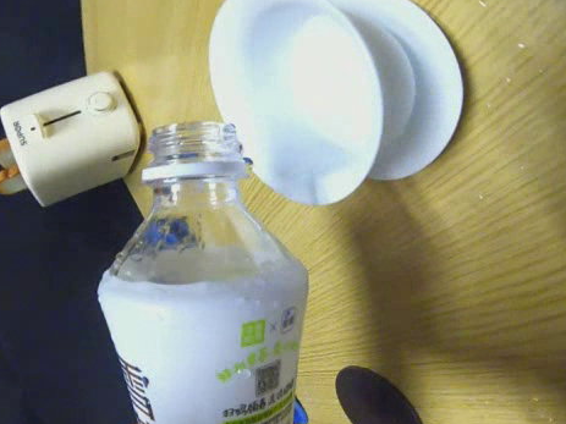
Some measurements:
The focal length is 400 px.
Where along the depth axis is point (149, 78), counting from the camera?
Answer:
0.457 metres
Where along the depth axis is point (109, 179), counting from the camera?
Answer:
0.583 metres
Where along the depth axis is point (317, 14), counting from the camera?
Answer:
0.140 metres
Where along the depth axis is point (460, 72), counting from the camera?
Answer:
0.153 metres
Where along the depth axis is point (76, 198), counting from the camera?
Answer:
0.647 metres
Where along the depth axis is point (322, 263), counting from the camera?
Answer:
0.307 metres
